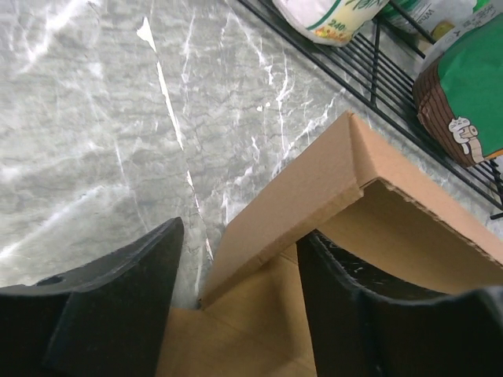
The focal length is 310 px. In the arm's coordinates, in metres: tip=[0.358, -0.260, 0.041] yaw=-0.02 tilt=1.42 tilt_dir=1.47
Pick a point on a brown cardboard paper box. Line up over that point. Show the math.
Brown cardboard paper box: pixel (350, 188)
Going straight down, the gripper lands at: (238, 227)
Gap right in the image ≈ -0.001 m
Gap up in the image ≈ -0.014 m (measured in the arm's xy plane; from this camera angle, the point appears above the landing spot)
Image right, in the arm's axes = (cos(yaw), sin(yaw)) = (cos(-0.02), sin(-0.02)) = (1.000, -0.020)
Image up, in the arm's axes = (-sin(yaw), cos(yaw)) = (0.020, 1.000)
Move = gap right × image right + gap up × image up = -0.001 × (1.000, -0.020) + (-0.014) × (0.020, 1.000) = (-0.001, -0.014) m
Target = tip + move = (0.358, -0.260) + (-0.001, -0.014) = (0.357, -0.274) m
Length of the move = √((-0.001)² + (-0.014)²) = 0.014 m
Already lined up (within 0.02 m)? 0.014 < 0.02, so yes
